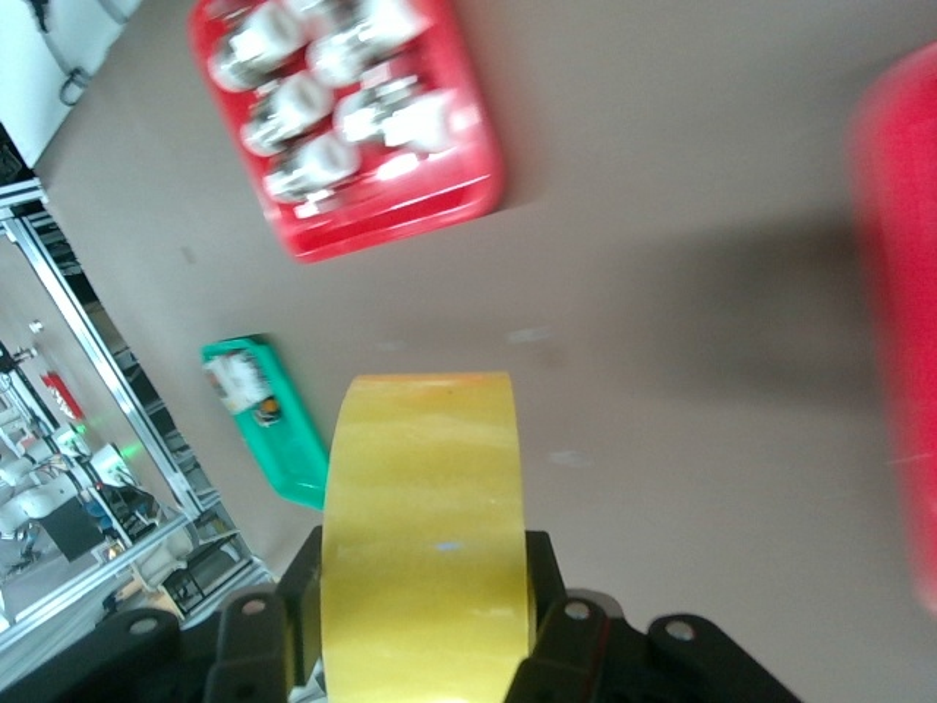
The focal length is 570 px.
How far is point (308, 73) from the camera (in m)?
0.491
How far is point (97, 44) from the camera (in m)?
0.780
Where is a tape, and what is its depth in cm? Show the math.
Pixel: (425, 557)
Endpoints: (324, 541), (523, 537)
Size in the image = √((523 − 324)² + (541 − 537)²) = 199 px
True size ≈ 4.6 cm
Distance from the camera = focal length × true size ÷ size in the image = 570 × 4.6 ÷ 199 = 13.2 cm
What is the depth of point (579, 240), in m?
0.422
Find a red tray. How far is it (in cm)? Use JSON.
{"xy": [415, 196], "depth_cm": 49.6}
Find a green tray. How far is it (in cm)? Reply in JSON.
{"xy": [287, 447], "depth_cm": 103.1}
